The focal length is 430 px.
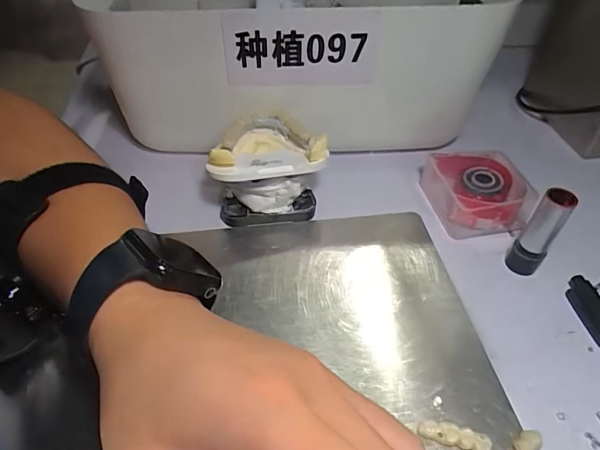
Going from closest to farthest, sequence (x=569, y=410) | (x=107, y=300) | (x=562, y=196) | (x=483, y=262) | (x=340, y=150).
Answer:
(x=107, y=300) → (x=569, y=410) → (x=562, y=196) → (x=483, y=262) → (x=340, y=150)

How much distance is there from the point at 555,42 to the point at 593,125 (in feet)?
0.420

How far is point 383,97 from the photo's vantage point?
320 mm

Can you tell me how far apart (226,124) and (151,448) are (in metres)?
0.231

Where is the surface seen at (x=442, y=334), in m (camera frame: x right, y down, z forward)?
(0.079, 0.061, 0.247)

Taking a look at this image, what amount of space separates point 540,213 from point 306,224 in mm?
142

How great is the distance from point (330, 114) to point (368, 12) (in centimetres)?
7.6

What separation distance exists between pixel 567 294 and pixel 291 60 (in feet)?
0.744

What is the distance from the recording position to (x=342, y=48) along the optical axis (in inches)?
11.28

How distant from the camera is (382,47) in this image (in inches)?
11.24

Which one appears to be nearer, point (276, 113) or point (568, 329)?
point (568, 329)

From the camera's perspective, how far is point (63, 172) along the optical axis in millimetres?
236

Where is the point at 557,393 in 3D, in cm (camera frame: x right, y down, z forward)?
(13.1, 8.6, 22.9)

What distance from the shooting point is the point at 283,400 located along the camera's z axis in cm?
13.0

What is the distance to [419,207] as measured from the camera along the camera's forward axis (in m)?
0.321

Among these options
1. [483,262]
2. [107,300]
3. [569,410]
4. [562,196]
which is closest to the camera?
[107,300]

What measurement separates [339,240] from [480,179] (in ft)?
0.340

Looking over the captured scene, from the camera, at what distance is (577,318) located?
259 mm

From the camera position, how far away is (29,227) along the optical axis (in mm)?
208

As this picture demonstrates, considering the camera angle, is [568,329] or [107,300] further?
[568,329]

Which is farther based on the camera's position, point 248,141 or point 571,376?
point 248,141

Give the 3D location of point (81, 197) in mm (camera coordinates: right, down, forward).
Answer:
(-119, -15, 228)

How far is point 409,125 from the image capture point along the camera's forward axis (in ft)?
1.131
